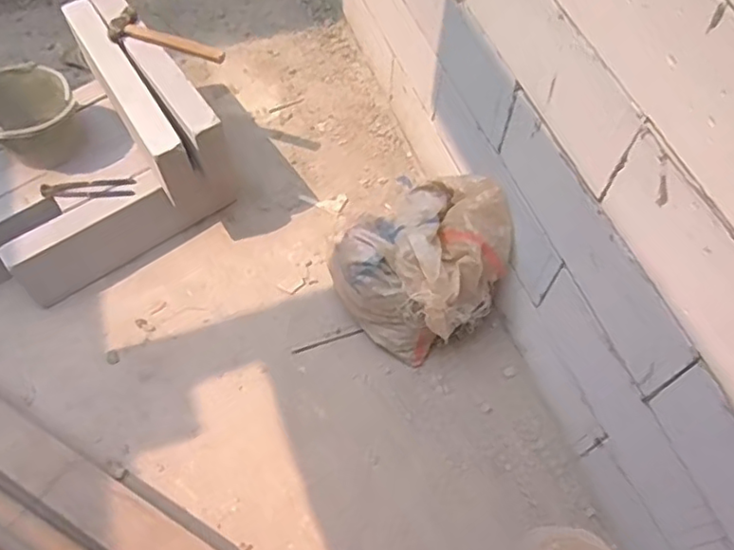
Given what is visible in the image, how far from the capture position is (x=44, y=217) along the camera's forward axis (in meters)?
1.51

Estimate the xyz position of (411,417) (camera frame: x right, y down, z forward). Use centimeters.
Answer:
(10.4, 33.5, 146.3)

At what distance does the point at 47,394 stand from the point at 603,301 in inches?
48.86

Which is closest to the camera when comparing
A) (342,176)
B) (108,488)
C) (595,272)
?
(595,272)

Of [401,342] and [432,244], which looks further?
[401,342]

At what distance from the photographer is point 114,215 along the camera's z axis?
1.56 metres

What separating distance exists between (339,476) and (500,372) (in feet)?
1.51

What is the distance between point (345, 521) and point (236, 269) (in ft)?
2.27

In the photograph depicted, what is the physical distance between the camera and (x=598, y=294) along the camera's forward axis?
3.722ft

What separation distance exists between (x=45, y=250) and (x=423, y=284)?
92.1 cm

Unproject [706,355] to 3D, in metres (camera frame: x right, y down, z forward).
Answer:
(0.498, 0.118, 0.915)

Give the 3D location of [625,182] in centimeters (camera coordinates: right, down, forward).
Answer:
(40.3, -14.4, 97.1)

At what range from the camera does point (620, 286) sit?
106.4 cm

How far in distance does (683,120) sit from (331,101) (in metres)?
1.30

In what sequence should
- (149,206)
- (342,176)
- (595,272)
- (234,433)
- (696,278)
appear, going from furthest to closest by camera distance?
(342,176), (149,206), (234,433), (595,272), (696,278)

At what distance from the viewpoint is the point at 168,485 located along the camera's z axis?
1.37 m

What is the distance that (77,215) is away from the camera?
152.0cm

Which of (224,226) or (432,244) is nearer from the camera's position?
(432,244)

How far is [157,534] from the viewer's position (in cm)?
127.2

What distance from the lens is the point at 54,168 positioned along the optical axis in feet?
5.28

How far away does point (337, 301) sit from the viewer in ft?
5.16

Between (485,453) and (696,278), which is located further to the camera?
(485,453)

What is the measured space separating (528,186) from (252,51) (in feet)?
4.06
